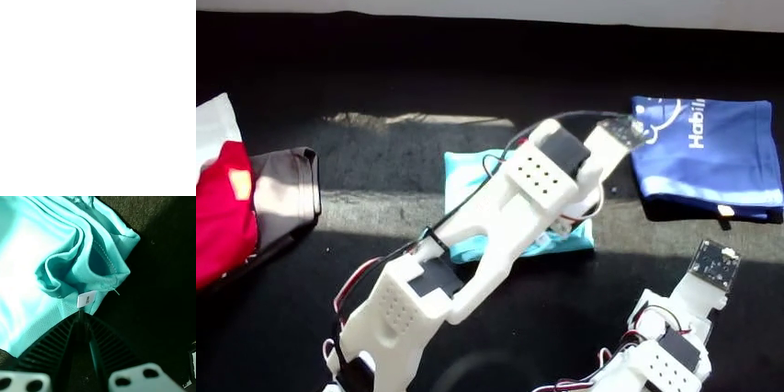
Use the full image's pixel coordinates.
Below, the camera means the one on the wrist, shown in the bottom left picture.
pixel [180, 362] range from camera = 0.228 m
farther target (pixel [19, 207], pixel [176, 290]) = pixel [176, 290]
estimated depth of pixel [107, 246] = 0.148 m
